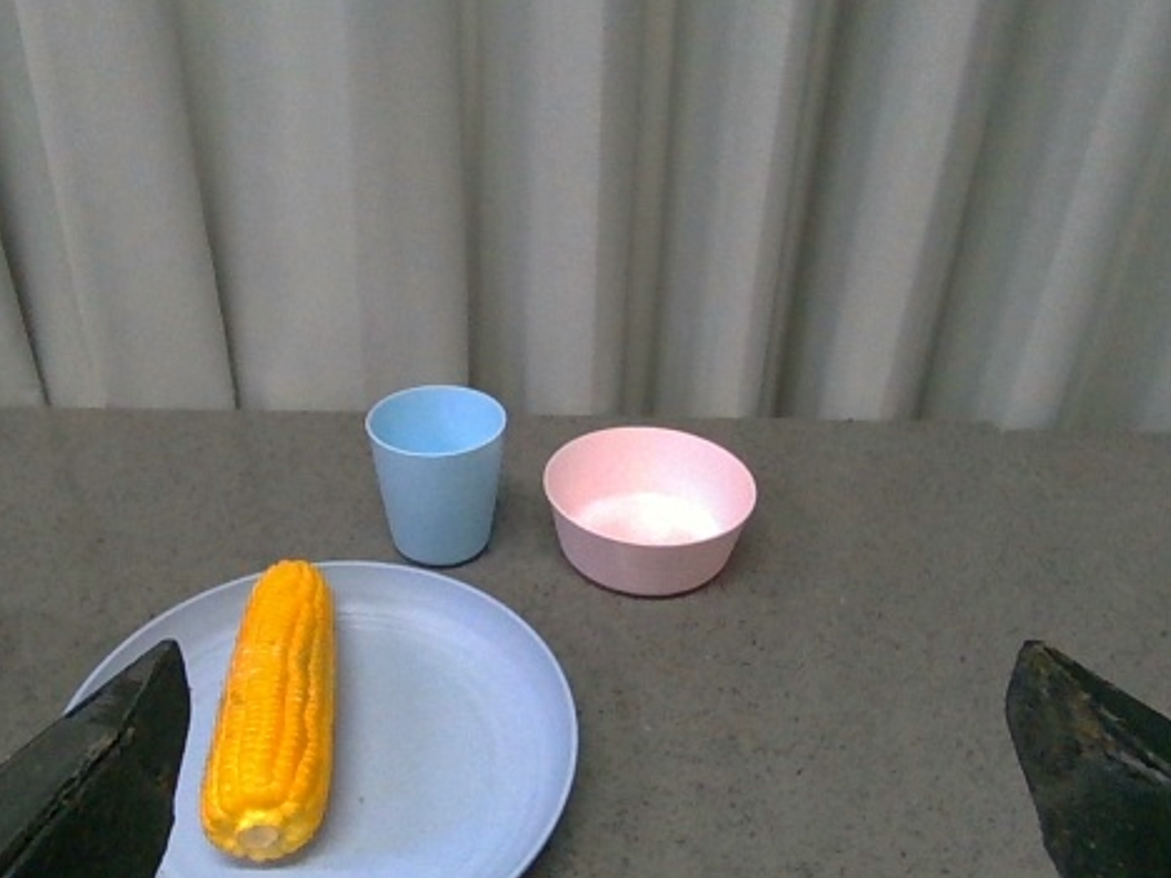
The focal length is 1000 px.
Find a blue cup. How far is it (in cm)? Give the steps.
Position in the image: (436, 431)
Endpoints: (379, 475), (499, 475)
Span in the image = 499 - 379 = 120 px
Real span ≈ 6.5 cm
Depth = focal length · real span / span in the image = 1000 · 6.5 / 120 = 54.2 cm
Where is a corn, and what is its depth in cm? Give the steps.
Position in the image: (271, 761)
Endpoints: (220, 698), (330, 722)
Span in the image = √((330 - 220)² + (722 - 698)²) = 113 px
Real span ≈ 4.7 cm
Depth = focal length · real span / span in the image = 1000 · 4.7 / 113 = 41.6 cm
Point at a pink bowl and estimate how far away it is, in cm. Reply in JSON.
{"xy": [654, 504], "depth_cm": 61.3}
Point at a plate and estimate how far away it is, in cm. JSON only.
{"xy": [459, 724], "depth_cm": 45.9}
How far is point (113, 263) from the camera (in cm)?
66.3
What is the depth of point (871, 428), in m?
0.708
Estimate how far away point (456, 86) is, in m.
0.628
